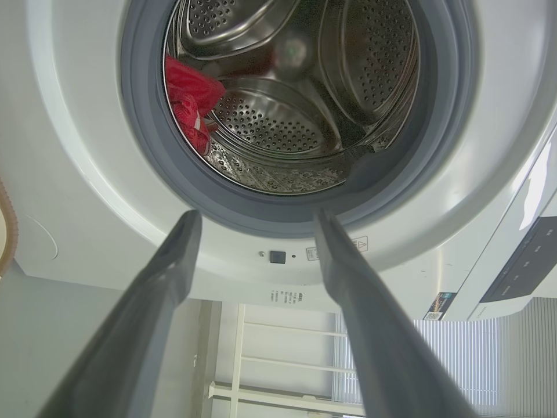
the porthole at column 154, row 146 camera distance - 32 cm
point-to-point distance the porthole at column 154, row 146–point column 251, row 25 - 40 cm
point column 94, row 101 range from camera - 29 cm
estimated 3D distance, point column 73, row 105 to point column 484, row 158 - 44 cm
